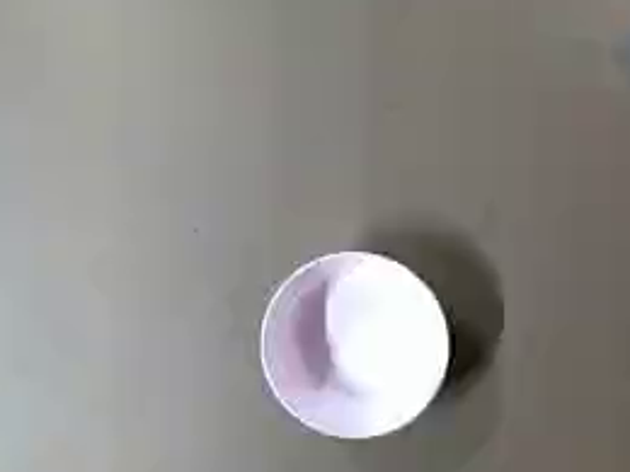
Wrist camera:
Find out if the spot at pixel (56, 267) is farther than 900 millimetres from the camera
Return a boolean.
false

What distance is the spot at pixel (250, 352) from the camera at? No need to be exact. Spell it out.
six hundred fifty-six millimetres

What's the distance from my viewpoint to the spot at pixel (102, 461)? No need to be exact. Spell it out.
six hundred seventy-eight millimetres

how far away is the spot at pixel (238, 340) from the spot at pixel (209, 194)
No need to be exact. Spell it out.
one hundred millimetres

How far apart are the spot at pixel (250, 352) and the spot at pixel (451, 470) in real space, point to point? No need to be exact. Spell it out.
one hundred sixty millimetres

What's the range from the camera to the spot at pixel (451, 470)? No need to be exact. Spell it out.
six hundred thirty-six millimetres

